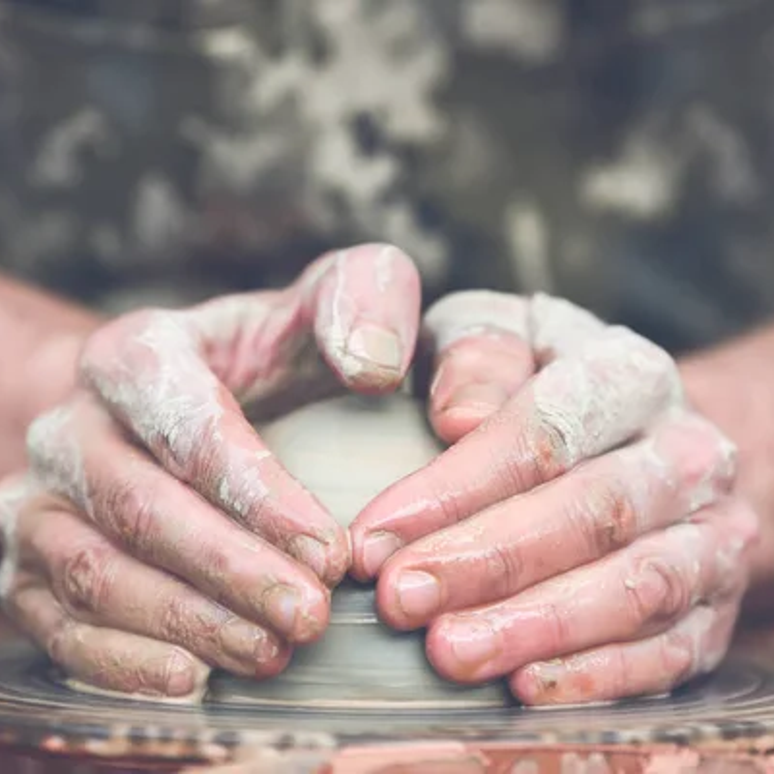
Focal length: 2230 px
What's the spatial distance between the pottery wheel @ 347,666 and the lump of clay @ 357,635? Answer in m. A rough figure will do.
0.01 metres
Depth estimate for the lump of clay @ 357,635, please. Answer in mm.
606 millimetres
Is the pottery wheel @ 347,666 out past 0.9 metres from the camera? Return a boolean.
False
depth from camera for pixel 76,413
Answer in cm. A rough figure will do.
67 centimetres
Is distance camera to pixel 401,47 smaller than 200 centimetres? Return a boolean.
True
